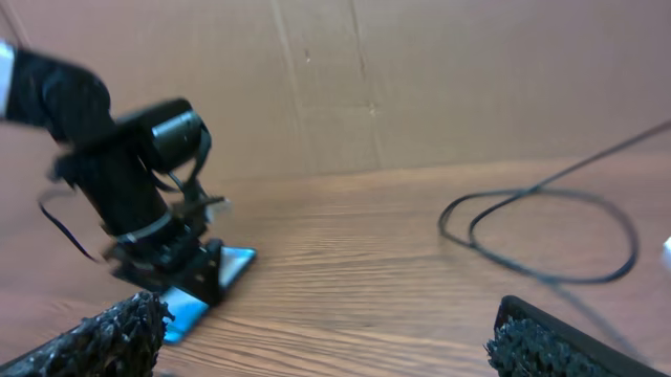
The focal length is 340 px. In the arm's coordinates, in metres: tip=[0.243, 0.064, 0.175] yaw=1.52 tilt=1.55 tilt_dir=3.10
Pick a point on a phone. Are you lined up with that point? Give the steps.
Phone: pixel (187, 308)
Where the gripper would land if it went straight down: below the image
Gap right in the image ≈ -0.205 m
Gap up in the image ≈ 0.209 m
Image right, in the arm's axes = (cos(yaw), sin(yaw)) = (cos(1.52), sin(1.52)) = (0.051, 0.999)
Image up, in the arm's axes = (-sin(yaw), cos(yaw)) = (-0.999, 0.051)
Move = gap right × image right + gap up × image up = -0.205 × (0.051, 0.999) + 0.209 × (-0.999, 0.051) = (-0.219, -0.194) m
Target = tip + move = (0.243, 0.064) + (-0.219, -0.194) = (0.024, -0.130) m
Distance to move = √((-0.219)² + (-0.194)²) = 0.293 m
Lined up (within 0.02 m)? 0.293 ≥ 0.02, so no
